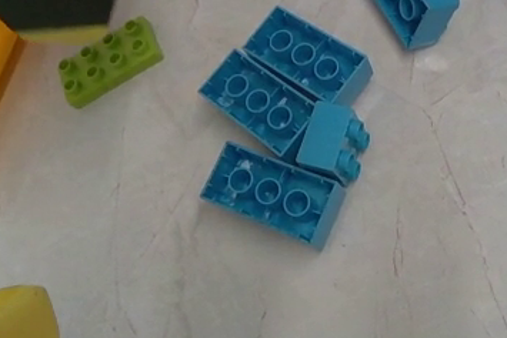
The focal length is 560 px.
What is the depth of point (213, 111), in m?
0.320
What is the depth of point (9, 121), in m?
0.354
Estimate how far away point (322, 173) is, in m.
0.264
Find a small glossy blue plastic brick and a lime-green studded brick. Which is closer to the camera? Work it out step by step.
Small glossy blue plastic brick: at (283, 196), depth ~ 27.0 cm
Lime-green studded brick: at (127, 52), depth ~ 34.1 cm
Compare the depths: 27.0 < 34.1
Closer to the camera: small glossy blue plastic brick
